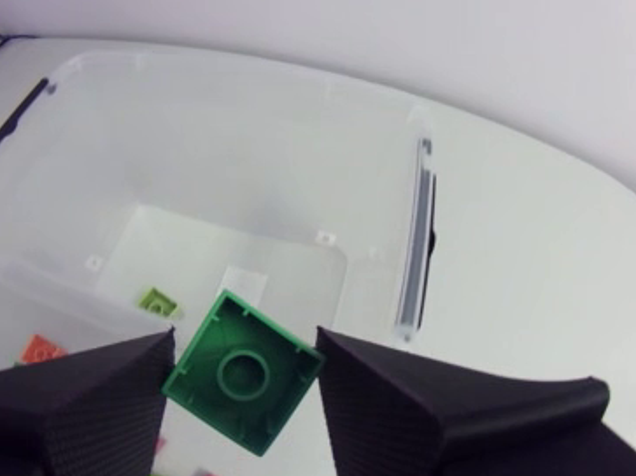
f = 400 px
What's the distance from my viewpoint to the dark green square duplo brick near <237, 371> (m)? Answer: Along the camera's viewing axis, the dark green square duplo brick near <237, 371> is 0.121 m out.
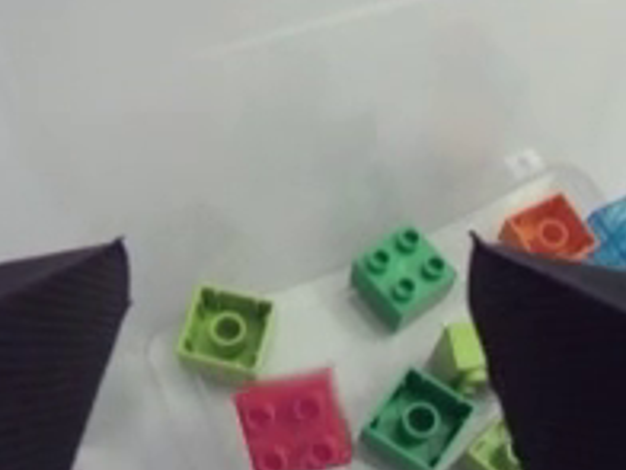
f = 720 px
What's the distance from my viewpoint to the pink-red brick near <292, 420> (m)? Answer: Along the camera's viewing axis, the pink-red brick near <292, 420> is 0.261 m out.
